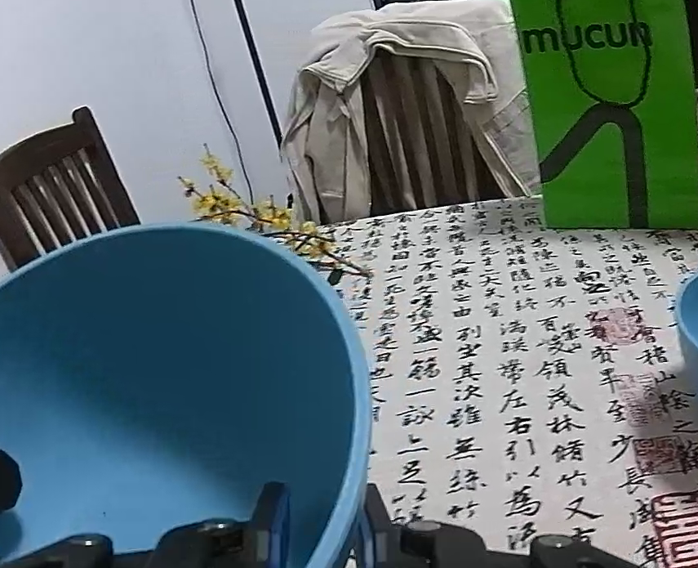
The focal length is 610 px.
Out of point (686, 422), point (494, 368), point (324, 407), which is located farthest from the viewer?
point (494, 368)

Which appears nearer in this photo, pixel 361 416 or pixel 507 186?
pixel 361 416

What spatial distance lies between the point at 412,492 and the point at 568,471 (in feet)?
0.313

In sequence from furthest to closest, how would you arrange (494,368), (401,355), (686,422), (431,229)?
(431,229), (401,355), (494,368), (686,422)

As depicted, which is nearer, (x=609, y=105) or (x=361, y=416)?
(x=361, y=416)

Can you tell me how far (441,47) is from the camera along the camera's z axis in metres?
1.220

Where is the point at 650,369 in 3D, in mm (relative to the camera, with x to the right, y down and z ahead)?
(215, 56, 391)

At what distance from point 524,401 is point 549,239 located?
0.266 metres

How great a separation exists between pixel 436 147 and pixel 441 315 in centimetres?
90.5

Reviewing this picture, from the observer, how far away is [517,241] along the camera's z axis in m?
0.630

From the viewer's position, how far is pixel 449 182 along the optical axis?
1.385 meters

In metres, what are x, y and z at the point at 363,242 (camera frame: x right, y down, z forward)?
(0.018, -0.050, 0.723)

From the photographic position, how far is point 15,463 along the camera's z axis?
15.1cm

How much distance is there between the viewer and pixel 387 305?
0.568 meters

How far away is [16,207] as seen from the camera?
1033mm

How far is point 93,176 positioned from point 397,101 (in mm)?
708

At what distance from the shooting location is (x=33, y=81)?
45.59 inches

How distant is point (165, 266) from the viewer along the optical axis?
0.173 metres

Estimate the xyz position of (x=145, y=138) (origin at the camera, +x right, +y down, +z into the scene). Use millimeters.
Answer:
(-556, -413, 1590)

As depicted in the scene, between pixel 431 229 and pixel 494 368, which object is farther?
pixel 431 229

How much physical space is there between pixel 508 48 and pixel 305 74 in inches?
17.42

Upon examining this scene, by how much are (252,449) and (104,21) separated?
1.607 m

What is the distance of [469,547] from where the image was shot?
0.085 m
